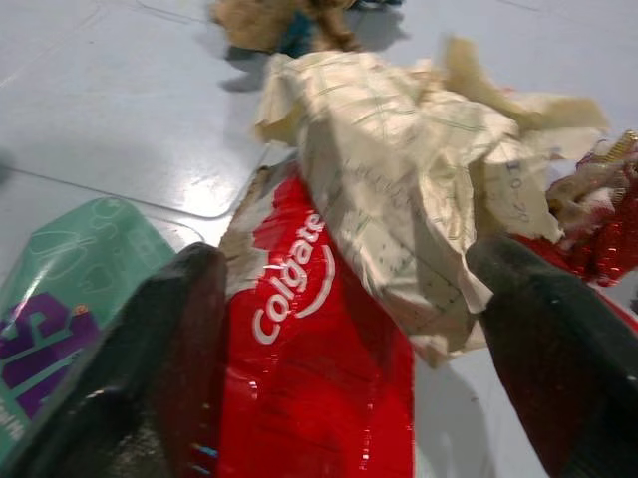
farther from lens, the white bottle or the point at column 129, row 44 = not in this picture
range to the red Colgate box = 10.1cm
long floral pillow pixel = no long floral pillow in view
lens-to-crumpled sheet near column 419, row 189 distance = 9.4cm
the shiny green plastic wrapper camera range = 11.0cm
